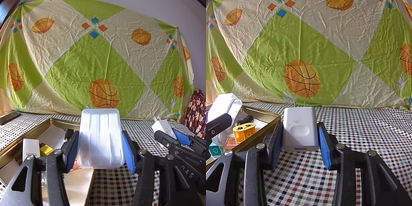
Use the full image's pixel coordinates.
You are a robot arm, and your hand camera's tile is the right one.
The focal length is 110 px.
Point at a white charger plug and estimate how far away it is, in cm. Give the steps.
Location: (300, 128)
Endpoints: (283, 129), (317, 129)
Apparent size = 317 − 283 = 34 px
Real size ≈ 3.5 cm
Depth = focal length × real size ÷ apparent size = 110 × 3.5 ÷ 34 = 11.3 cm
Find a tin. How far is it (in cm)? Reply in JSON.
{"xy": [262, 115], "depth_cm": 35.6}
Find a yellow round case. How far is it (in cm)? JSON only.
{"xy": [244, 131], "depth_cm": 21.9}
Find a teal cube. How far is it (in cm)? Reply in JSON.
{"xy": [215, 150], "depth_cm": 17.2}
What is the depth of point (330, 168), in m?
0.064
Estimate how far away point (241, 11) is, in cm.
40.3
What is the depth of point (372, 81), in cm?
39.7
